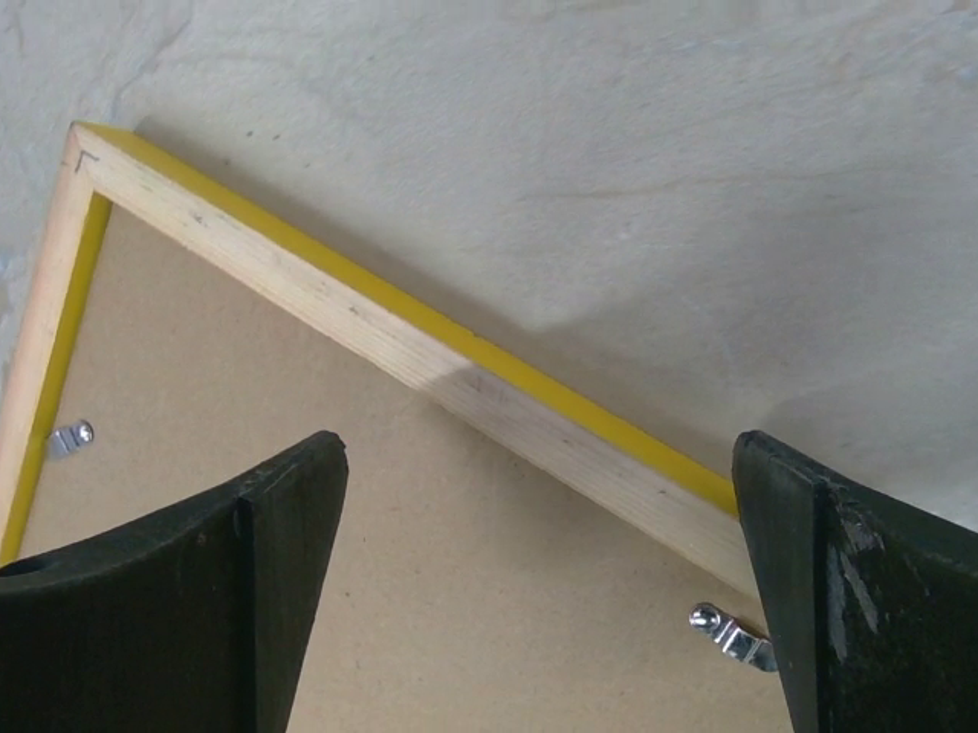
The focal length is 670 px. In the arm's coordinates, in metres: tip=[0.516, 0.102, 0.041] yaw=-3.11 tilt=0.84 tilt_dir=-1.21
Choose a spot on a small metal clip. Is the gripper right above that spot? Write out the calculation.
Small metal clip: pixel (746, 648)
Going straight down, the gripper lands at: (555, 435)
Error right in the picture ≈ 0.044 m
Error up in the picture ≈ -0.052 m
Picture right, in the arm's axes = (cos(yaw), sin(yaw)) = (cos(-3.11), sin(-3.11)) = (-1.000, -0.032)
Picture up, in the arm's axes = (-sin(yaw), cos(yaw)) = (0.032, -1.000)
Move = error right * picture right + error up * picture up = 0.044 * (-1.000, -0.032) + (-0.052) * (0.032, -1.000) = (-0.046, 0.051) m
Target = tip + move = (0.516, 0.102) + (-0.046, 0.051) = (0.470, 0.153) m
Distance to move = sqrt((-0.046)^2 + 0.051^2) = 0.069 m
Lined up (within 0.02 m)? 0.069 >= 0.02, so no
